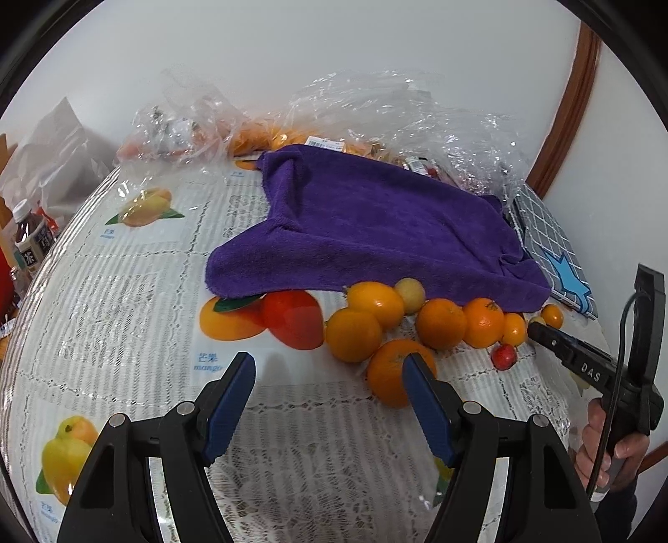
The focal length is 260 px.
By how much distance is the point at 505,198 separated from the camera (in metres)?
0.381

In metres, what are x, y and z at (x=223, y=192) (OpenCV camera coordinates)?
(-0.118, -0.105, 0.249)

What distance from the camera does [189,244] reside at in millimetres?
189

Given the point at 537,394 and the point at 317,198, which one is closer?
the point at 537,394

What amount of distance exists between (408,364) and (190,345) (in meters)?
0.124

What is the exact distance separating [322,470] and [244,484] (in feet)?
0.138

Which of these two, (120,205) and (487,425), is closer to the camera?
(487,425)

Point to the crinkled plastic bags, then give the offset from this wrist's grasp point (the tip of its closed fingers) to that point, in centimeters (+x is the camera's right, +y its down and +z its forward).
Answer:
[400, 112], offset (12.5, -35.2, 23.9)

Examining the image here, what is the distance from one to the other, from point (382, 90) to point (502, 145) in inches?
9.17

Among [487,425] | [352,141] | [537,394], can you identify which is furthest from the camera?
[352,141]

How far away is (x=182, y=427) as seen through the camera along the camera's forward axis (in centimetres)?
6.1

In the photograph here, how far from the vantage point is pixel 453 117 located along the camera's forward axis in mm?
344

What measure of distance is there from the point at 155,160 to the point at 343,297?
0.250m

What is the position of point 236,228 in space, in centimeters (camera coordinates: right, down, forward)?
(-8.5, -5.5, 21.6)

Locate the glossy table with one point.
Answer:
(125, 292)

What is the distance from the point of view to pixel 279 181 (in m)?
0.227

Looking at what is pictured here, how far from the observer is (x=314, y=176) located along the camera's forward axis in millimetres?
303

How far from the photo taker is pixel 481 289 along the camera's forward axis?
0.211m

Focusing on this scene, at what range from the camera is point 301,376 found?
0.145 m
